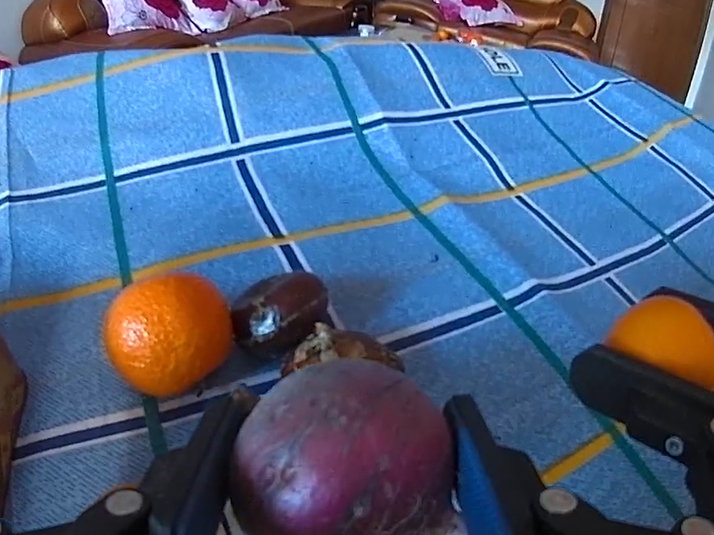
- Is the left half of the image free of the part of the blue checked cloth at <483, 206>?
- yes
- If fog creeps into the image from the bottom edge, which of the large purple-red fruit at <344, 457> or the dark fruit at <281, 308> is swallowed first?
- the large purple-red fruit
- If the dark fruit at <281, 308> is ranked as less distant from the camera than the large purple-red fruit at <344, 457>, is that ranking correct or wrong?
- wrong
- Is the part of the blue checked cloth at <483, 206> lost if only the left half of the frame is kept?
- yes
